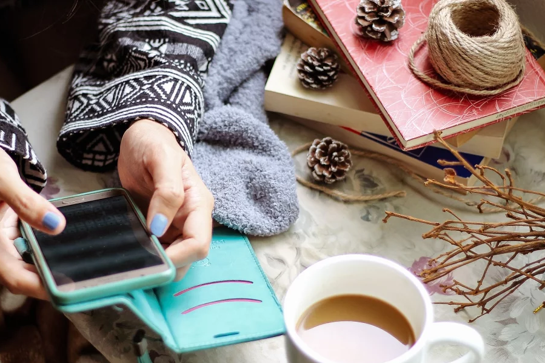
- camera depth of the blue book @ 392,151: 611 mm
- the pine cone @ 329,160 depth: 600 mm
- the surface at 161,0 depth beyond the surface at 313,328: 180 mm
- proximity winner the teal phone case @ 205,299 vs the surface at 191,68: The teal phone case @ 205,299
